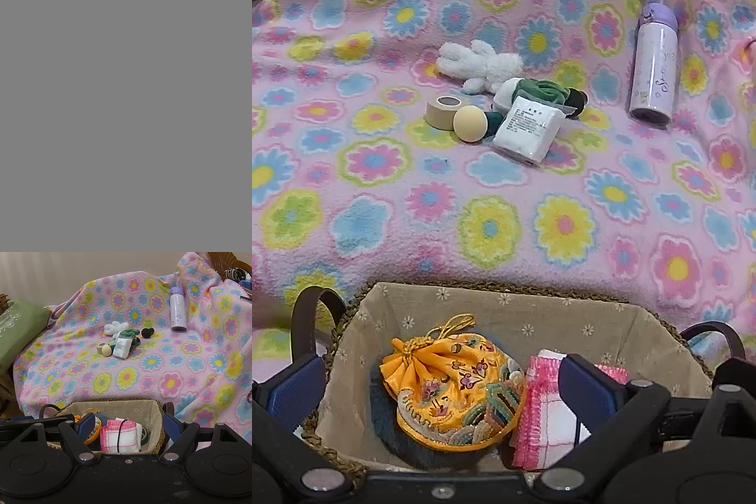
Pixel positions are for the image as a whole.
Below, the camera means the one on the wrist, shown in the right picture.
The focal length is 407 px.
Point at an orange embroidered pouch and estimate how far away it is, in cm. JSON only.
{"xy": [457, 392], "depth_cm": 21.6}
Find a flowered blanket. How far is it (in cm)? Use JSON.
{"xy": [387, 194], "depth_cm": 32.8}
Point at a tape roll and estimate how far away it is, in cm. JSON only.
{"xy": [443, 110], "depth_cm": 40.2}
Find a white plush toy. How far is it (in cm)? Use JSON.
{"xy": [482, 63], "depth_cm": 47.2}
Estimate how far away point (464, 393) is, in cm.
21.3
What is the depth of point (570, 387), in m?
0.130
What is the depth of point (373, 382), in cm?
25.0
